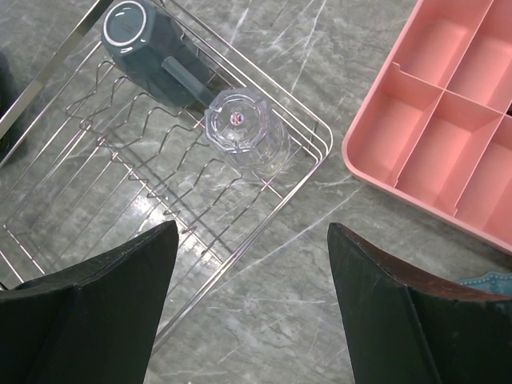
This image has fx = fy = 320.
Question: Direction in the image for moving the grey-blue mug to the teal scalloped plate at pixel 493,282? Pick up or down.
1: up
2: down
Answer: 2

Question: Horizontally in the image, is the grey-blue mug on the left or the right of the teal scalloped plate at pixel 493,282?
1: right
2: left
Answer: 2

